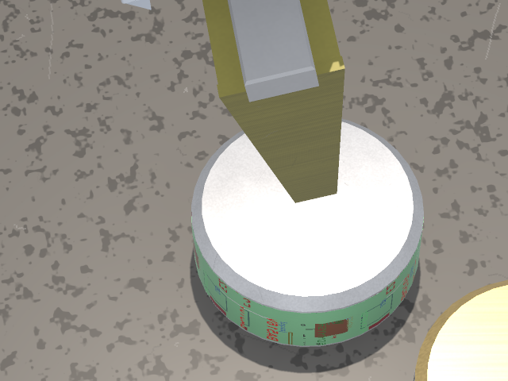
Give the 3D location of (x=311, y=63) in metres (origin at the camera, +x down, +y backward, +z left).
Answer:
(-0.022, -0.296, -0.010)

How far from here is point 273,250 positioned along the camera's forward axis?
2.023 ft

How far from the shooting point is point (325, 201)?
24.70 inches

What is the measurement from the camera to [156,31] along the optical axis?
0.714m

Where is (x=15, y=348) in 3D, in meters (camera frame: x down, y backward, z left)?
(0.058, -0.637, 0.088)

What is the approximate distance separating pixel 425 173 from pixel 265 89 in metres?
0.382

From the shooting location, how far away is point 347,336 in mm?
629

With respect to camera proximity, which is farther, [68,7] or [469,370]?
[68,7]

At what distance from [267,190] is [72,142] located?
0.316 feet

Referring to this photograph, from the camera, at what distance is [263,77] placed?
29.6cm

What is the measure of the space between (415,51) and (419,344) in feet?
0.440

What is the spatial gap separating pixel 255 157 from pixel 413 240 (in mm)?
67

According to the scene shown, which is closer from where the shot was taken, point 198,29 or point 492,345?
point 492,345

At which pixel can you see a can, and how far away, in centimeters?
(308,245), 61.8 centimeters

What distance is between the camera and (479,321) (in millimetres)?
600

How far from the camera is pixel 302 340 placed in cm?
62.6

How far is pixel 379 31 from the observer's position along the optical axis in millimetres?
712

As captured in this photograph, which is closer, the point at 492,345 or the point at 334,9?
the point at 492,345
